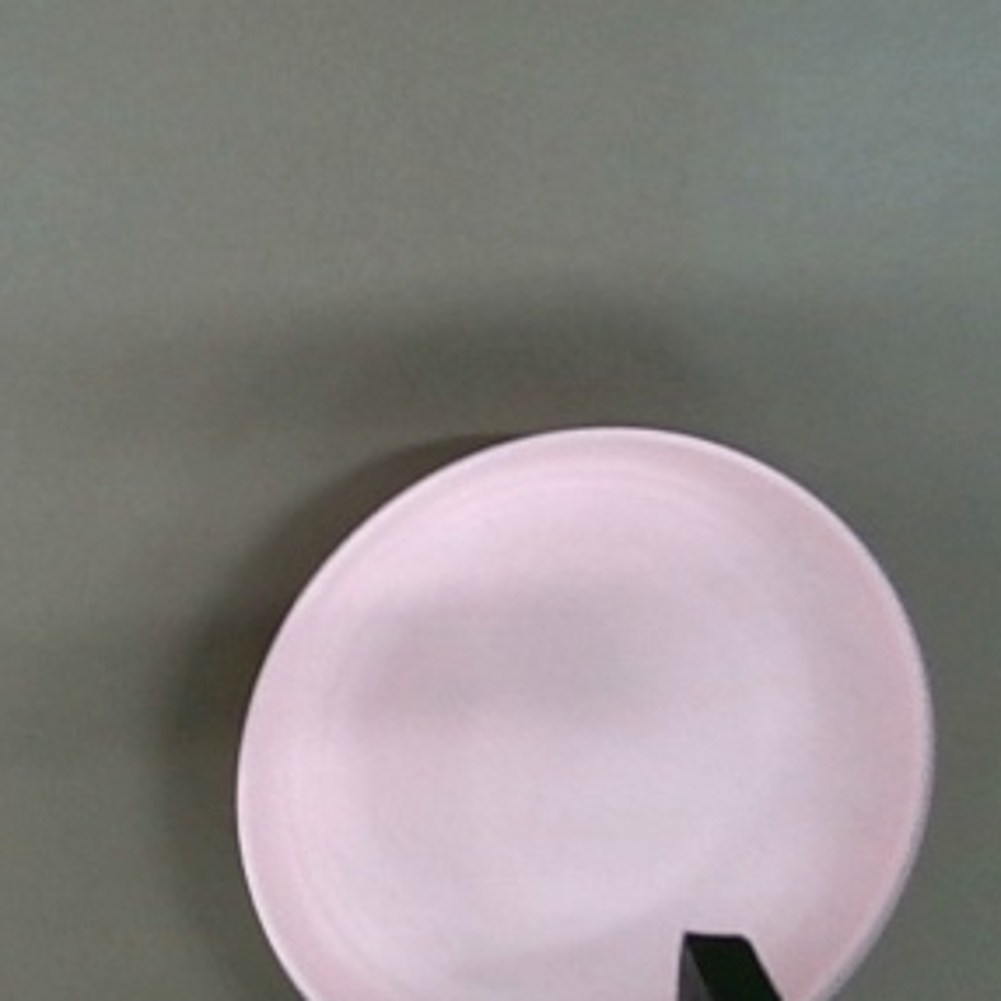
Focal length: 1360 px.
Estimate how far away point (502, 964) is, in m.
0.402
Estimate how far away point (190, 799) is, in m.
0.382
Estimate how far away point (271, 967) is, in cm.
39.5
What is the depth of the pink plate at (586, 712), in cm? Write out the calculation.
Physical size ≈ 19.9 cm
Edges: (275, 942), (892, 590)
Size in pixels = √((892 - 275)² + (942 - 590)²) = 710 px
Depth = focal length × physical size / size in pixels = 1360 × 19.9 / 710 = 38.1 cm
